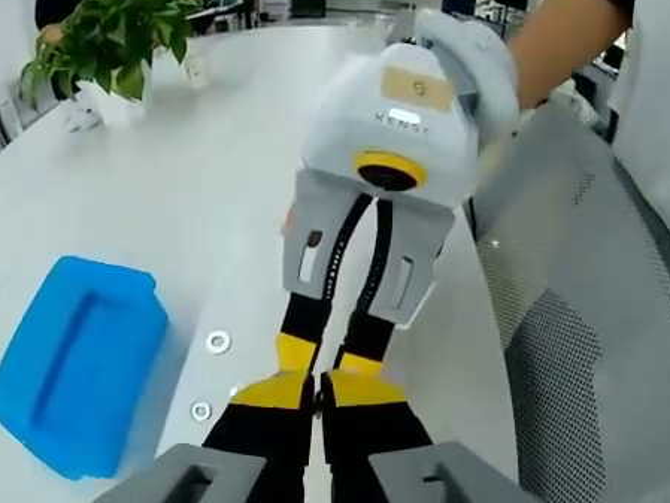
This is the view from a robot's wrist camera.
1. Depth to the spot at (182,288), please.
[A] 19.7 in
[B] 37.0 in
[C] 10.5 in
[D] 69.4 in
[C] 10.5 in
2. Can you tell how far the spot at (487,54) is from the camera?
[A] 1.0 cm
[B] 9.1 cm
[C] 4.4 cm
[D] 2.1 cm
[B] 9.1 cm
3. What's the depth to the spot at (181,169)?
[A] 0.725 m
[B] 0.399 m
[B] 0.399 m
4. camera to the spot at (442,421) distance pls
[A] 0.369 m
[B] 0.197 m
[B] 0.197 m
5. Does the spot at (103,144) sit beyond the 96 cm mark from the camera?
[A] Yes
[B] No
[B] No
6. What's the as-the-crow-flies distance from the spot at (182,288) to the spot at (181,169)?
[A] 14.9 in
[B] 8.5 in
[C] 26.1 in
[B] 8.5 in
